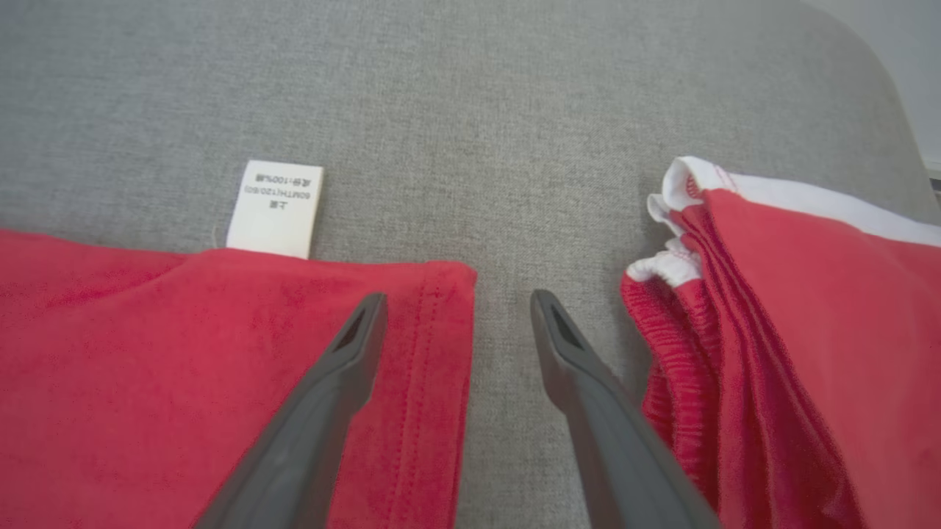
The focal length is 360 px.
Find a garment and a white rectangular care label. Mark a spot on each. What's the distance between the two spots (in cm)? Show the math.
Garment: pixel (782, 302), depth ~ 10.0 cm
White rectangular care label: pixel (279, 192), depth ~ 12.6 cm
Offset in the image plane ~ 16.1 cm
Depth offset = 12.6 - 10.0 = 2.6 cm
Straight-line distance = sqrt(offset in the image plane**2 + depth offset**2) = sqrt(16.1**2 + 2.6**2) = 16.3 cm
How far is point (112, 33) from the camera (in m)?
0.14
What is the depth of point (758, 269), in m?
0.10
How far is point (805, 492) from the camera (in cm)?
8.4
